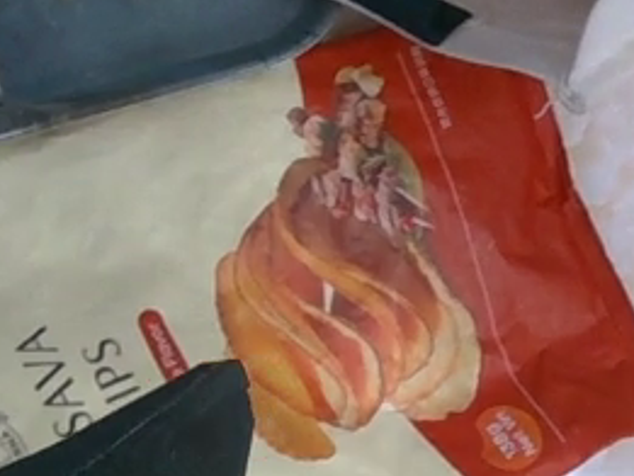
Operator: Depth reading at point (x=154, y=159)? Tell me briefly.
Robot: Measured from the camera, point (x=154, y=159) is 36.8 cm away.
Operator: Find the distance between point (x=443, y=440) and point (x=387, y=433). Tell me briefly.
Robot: The distance separating point (x=443, y=440) and point (x=387, y=433) is roughly 2.2 cm.
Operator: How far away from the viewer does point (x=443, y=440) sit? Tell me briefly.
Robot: Looking through the camera, point (x=443, y=440) is about 38.4 cm away.
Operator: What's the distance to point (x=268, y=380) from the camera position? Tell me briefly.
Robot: The z-distance from the camera to point (x=268, y=380) is 37.0 cm.
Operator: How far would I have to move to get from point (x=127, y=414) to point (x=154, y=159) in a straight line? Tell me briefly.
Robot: Between point (x=127, y=414) and point (x=154, y=159), the distance is 24.5 cm.
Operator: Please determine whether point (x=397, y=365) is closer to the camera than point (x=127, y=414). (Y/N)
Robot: N
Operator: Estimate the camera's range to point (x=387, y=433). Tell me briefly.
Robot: The camera is separated from point (x=387, y=433) by 37.9 cm.
